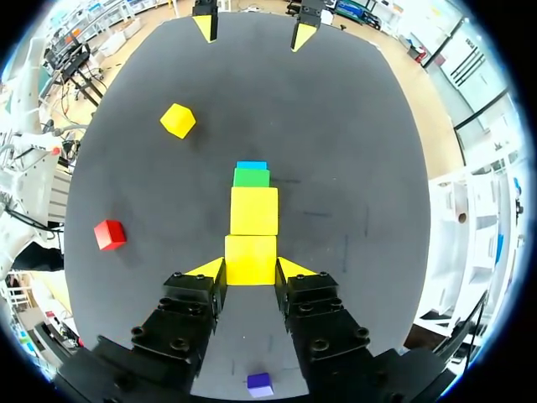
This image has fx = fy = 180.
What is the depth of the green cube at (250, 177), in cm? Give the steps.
Actual size: about 2.8 cm
Opposite edges: (234, 177), (269, 177)
Apparent size = 269 - 234 = 35 px
Depth = focal length * actual size / apparent size = 180 * 2.8 / 35 = 14.4 cm
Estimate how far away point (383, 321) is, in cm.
17.2
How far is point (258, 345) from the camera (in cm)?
16.5
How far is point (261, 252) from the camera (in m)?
0.101
